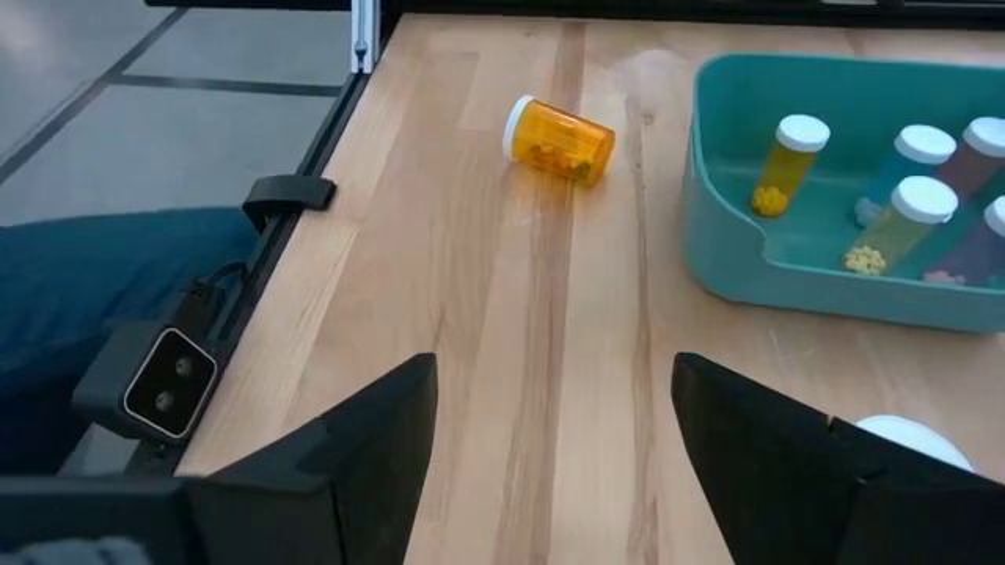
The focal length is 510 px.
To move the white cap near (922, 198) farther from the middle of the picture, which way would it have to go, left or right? right
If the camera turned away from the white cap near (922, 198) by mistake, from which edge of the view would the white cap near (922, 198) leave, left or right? right
